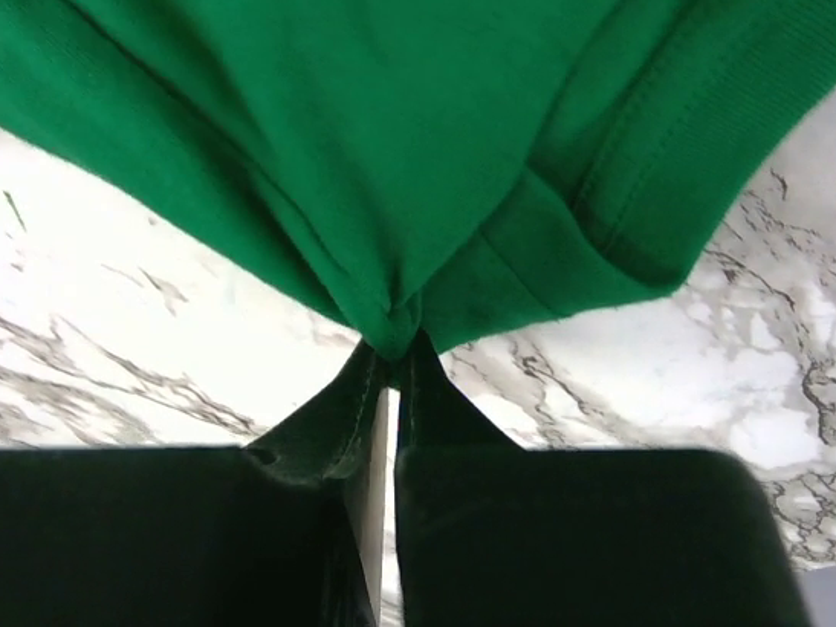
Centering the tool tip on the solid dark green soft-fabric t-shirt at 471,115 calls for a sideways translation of 0.015 meters right.
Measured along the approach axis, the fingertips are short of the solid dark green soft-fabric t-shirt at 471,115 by 0.013 meters.
